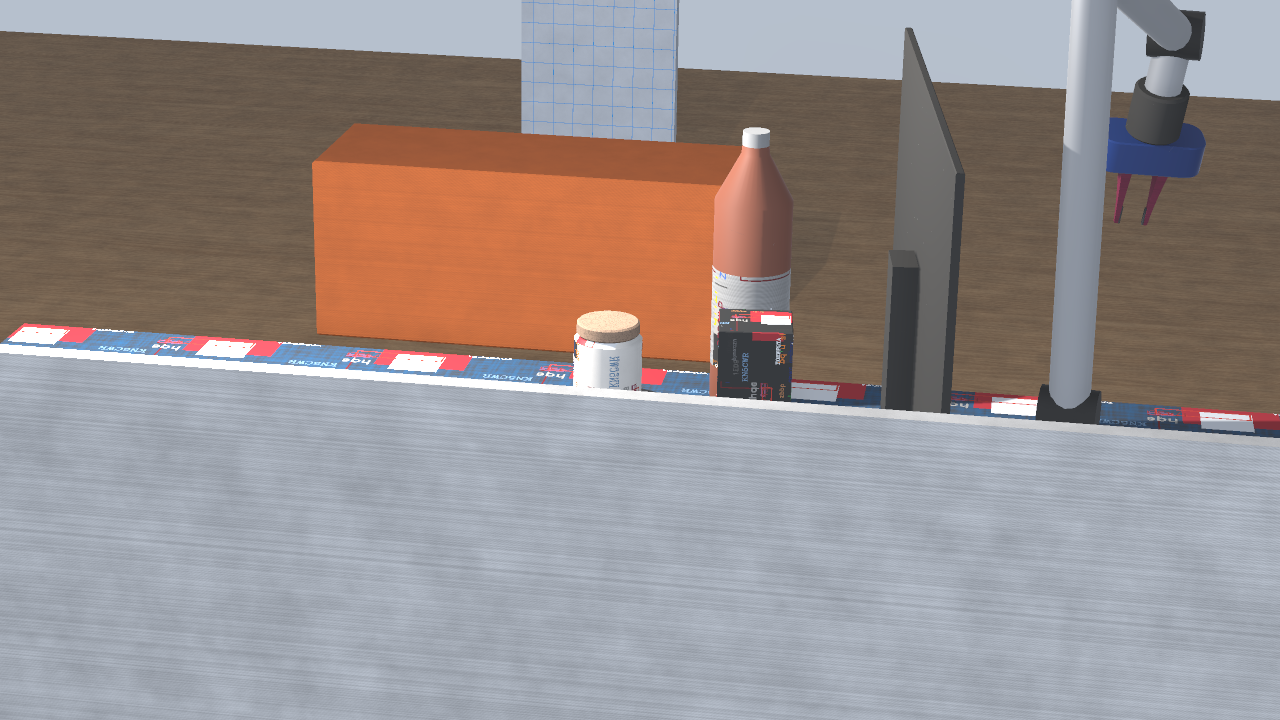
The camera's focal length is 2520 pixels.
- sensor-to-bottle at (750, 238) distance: 2.78 m
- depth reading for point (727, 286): 2.81 m
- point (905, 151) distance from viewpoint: 2.62 m
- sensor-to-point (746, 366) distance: 2.50 m
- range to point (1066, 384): 2.54 m
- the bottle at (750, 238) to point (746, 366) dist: 0.31 m
